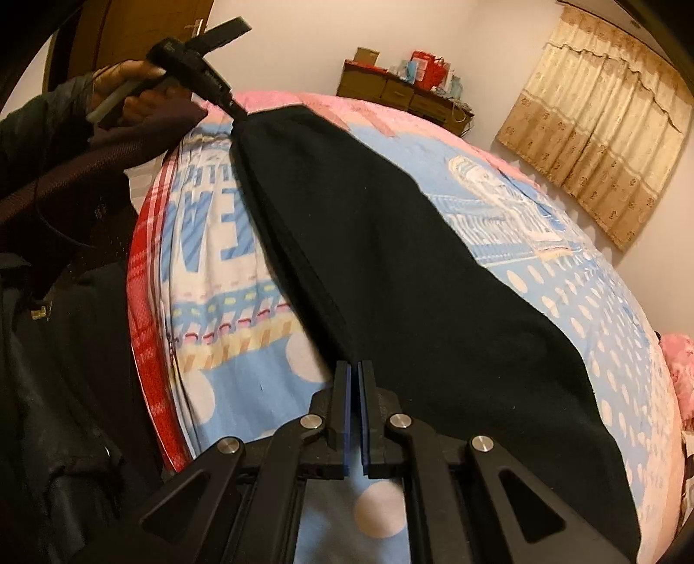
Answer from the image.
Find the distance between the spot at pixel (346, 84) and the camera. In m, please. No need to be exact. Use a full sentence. The distance between the lens and the spot at pixel (346, 84) is 1.67 m.
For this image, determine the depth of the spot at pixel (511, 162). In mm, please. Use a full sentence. From where the picture was taken, the spot at pixel (511, 162) is about 1847 mm away.
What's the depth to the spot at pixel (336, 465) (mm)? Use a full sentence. From the viewpoint of this photo, the spot at pixel (336, 465) is 62 mm away.
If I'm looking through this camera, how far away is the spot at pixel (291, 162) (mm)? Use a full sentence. The camera sees the spot at pixel (291, 162) at a depth of 233 mm.
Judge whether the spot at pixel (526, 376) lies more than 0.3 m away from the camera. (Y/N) N
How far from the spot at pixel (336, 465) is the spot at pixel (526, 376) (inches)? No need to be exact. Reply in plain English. Straight-line distance, the spot at pixel (526, 376) to the spot at pixel (336, 465): 5 in.
